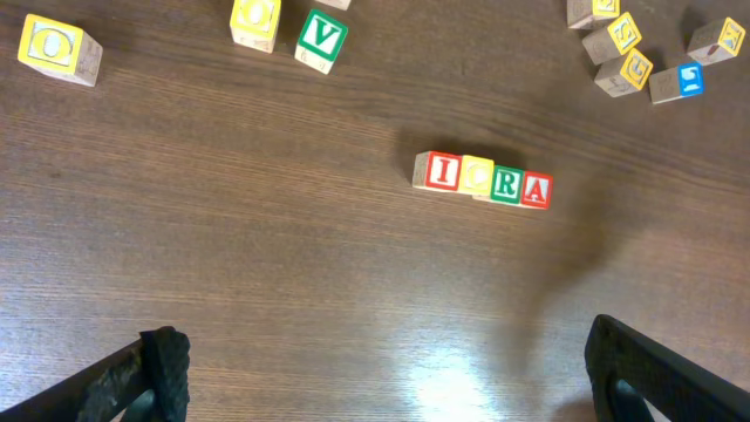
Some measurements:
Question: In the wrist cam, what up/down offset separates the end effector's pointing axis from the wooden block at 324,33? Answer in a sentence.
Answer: Looking through the wrist camera, the vertical separation between the gripper's forward line and the wooden block at 324,33 is 6.7 centimetres up.

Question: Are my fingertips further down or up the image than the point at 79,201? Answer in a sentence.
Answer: In the image, the fingertips appear further down.

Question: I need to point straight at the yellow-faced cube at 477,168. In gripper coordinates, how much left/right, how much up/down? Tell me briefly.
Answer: You'd move 8.6 centimetres right and 3.6 centimetres down.

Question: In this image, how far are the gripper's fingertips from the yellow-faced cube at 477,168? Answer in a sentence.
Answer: Measured from the fingertips, the yellow-faced cube at 477,168 is 25.1 centimetres away.

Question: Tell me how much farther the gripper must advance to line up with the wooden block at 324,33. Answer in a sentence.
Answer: Only counting the approach direction, the wooden block at 324,33 is forward of the fingertip plane by 24.0 centimetres.

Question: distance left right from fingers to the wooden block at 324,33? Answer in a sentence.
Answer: Compared with the fingertips, the wooden block at 324,33 sits off to the side by 3.8 centimetres left.

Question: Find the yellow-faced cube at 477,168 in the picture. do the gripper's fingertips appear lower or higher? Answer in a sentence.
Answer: In the picture, the gripper's fingertips appear lower than the yellow-faced cube at 477,168.

